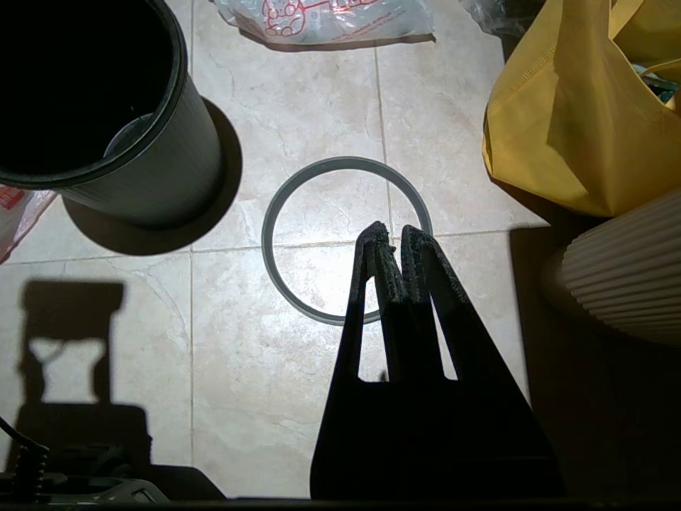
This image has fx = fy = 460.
does the point at 196,371 sit further than 30 cm away from the lens
Answer:
Yep
what depth is the point at 565,430 at
(in cm) Roughly is fine. Digits only.
Answer:
63
For the point at 230,65 and the point at 213,145, whose distance to the camera is larger?
Answer:
point at 230,65
Is the point at 275,100 less than 120 cm from the camera?
Answer:
Yep
Estimate how far from the lens the point at 216,488 is. (in cm) Roughly is fine. Digits only.
Answer:
63
